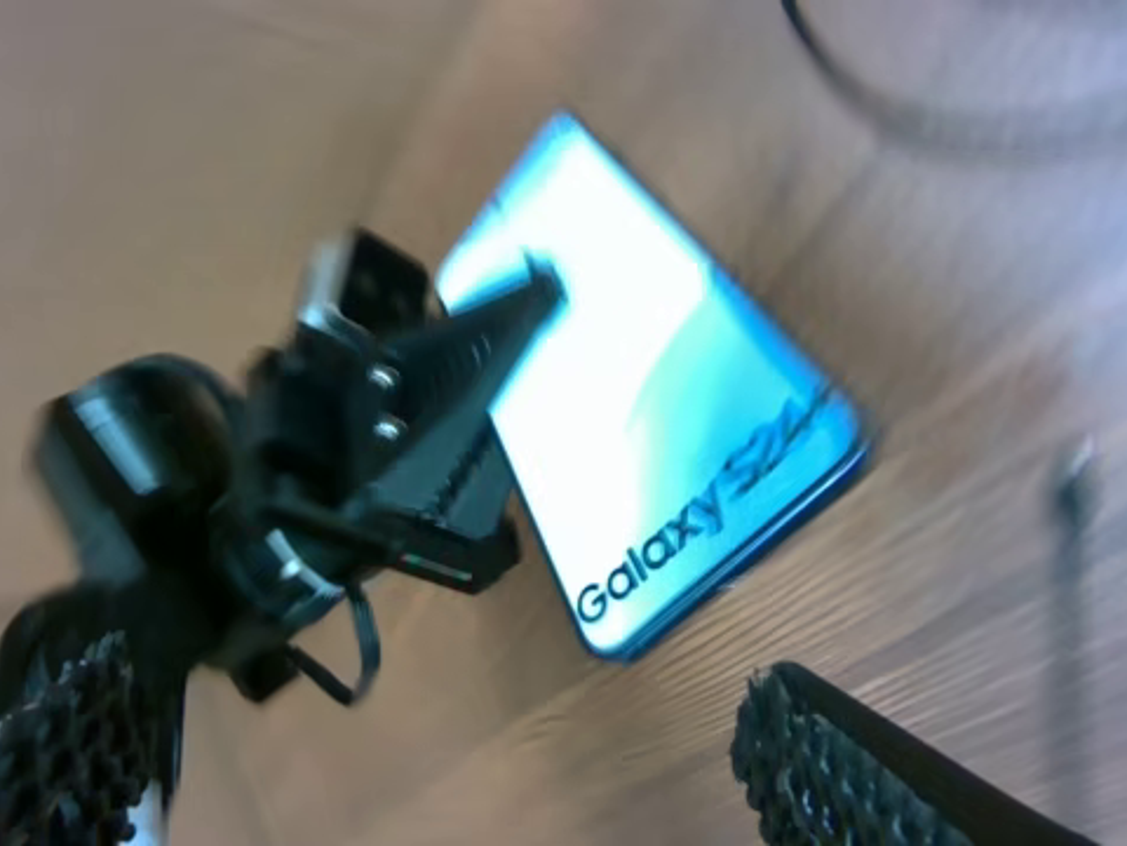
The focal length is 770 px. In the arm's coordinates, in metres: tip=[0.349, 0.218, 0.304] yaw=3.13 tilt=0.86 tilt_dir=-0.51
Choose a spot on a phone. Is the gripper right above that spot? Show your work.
Phone: pixel (677, 431)
Where the gripper would land: (1009, 478)
Offset right in the picture: about -0.033 m
Offset up in the picture: about 0.028 m
Picture right, in the arm's axes = (cos(yaw), sin(yaw)) = (cos(3.13), sin(3.13)) = (-1.000, 0.012)
Picture up, in the arm's axes = (-sin(yaw), cos(yaw)) = (-0.012, -1.000)
Move = offset right * picture right + offset up * picture up = -0.033 * (-1.000, 0.012) + 0.028 * (-0.012, -1.000) = (0.033, -0.028) m
Goal = tip + move = (0.349, 0.218) + (0.033, -0.028) = (0.382, 0.190) m
Distance to move = sqrt(0.033^2 + (-0.028)^2) = 0.043 m
Lined up (within 0.02 m)? 0.043 >= 0.02, so no
